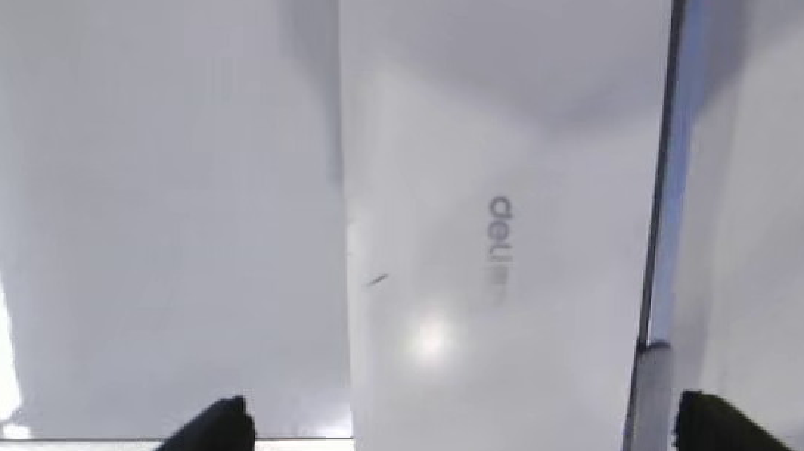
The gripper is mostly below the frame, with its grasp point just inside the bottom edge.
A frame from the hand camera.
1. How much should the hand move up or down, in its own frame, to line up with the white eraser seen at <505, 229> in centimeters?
up: 2.5
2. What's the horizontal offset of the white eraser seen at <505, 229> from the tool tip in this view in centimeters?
right: 0.9
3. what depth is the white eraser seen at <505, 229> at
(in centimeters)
14.2
